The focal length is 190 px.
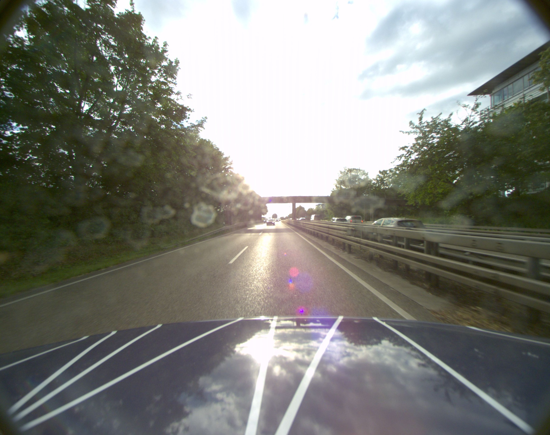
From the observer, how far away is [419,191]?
2191 cm

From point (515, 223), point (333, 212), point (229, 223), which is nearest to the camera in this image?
point (515, 223)

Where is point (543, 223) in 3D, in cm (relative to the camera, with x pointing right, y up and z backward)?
(1842, -25, -1330)

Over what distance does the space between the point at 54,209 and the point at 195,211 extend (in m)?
16.6

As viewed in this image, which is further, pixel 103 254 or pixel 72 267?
pixel 103 254

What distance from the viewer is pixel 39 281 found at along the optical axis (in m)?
6.15

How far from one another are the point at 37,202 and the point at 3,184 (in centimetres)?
135

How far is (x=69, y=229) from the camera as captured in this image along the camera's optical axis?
10.1 metres

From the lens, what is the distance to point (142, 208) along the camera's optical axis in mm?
16402

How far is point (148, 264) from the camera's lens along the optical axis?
7.47 meters

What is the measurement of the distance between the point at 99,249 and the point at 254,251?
27.9 ft

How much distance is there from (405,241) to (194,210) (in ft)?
82.0

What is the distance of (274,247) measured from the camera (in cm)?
1086

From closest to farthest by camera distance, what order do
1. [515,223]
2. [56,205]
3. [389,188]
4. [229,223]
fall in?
1. [56,205]
2. [515,223]
3. [229,223]
4. [389,188]

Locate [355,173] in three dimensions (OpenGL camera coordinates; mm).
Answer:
(19532, 11310, -47719)

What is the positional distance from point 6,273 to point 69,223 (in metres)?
4.11

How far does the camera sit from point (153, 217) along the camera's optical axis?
16.6m

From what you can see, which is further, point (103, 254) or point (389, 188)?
point (389, 188)

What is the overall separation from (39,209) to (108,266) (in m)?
5.35

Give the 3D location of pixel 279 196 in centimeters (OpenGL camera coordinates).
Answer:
(68, 455, -3862)

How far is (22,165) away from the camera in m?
8.51

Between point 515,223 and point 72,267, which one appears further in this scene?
point 515,223

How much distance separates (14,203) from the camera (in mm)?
8347
